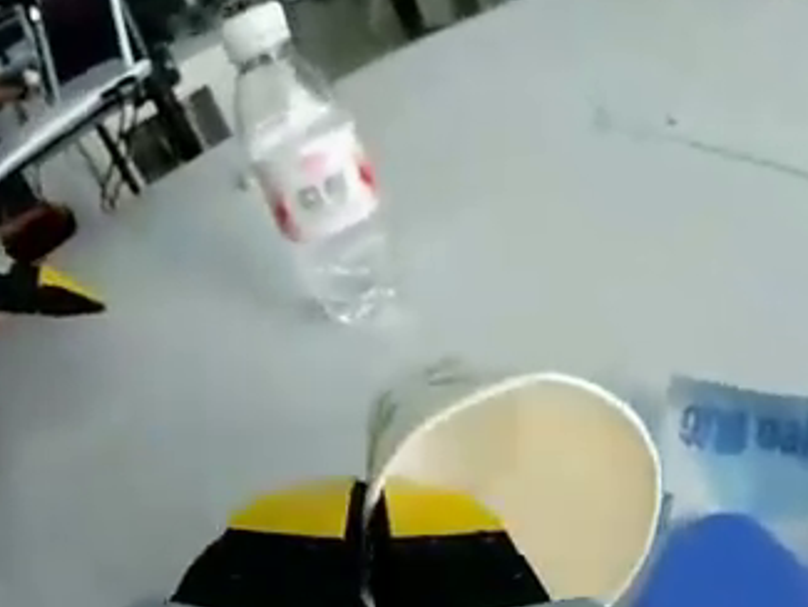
Which way in the image would the paper cup need to slide to cover the bottle at (294,130), left or right? left
If a robot that mixes up left and right were told to grab the one on the left in this view, which of the bottle at (294,130) or the paper cup would it grab? the paper cup
To tow the white cap at (257,31) toward the nearer side edge of the picture, do you pull it right? no
If you cropped rows off the bottom of the photo one at a time, which of the paper cup or the white cap at (257,31) would disappear first? the paper cup
Starting at the camera, which would the arm touch after the longer straight move, the paper cup or the white cap at (257,31)? the white cap
Compared with the paper cup, does the white cap at (257,31) have more room between it and the photo's top edge? no
